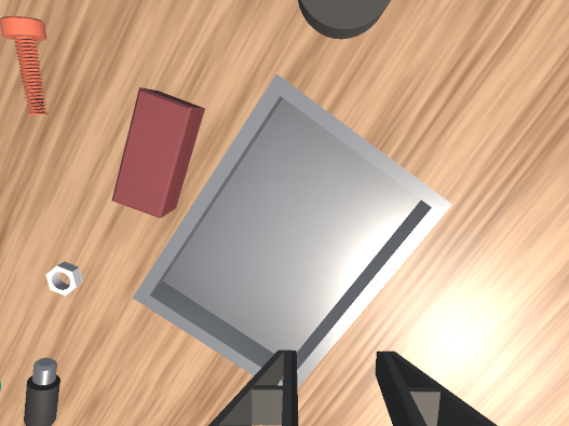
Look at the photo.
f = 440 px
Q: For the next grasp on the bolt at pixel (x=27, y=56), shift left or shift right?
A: left
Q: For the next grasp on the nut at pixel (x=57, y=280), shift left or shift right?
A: left
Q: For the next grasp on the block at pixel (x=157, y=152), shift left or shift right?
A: left
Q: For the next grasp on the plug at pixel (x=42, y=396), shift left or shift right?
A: left
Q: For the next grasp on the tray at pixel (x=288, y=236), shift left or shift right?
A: left
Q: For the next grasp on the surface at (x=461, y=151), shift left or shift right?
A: right
